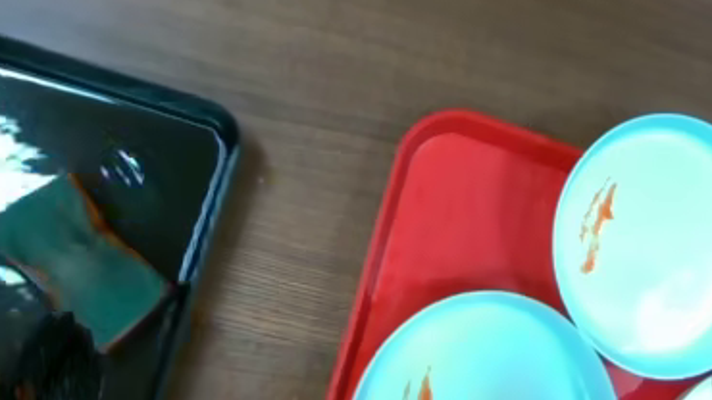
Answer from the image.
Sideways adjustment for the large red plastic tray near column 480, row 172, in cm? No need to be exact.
Roughly 5 centimetres to the right for the large red plastic tray near column 480, row 172.
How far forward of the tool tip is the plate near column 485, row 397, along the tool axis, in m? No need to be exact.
Around 0.22 metres forward.
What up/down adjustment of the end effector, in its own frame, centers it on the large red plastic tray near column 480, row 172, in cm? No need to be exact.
The up/down move of the end effector in its own frame that lines it up with the large red plastic tray near column 480, row 172 is 14 centimetres down.
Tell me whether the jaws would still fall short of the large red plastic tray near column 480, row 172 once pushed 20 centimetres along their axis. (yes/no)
Yes.
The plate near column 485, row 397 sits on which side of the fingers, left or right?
Should be right.
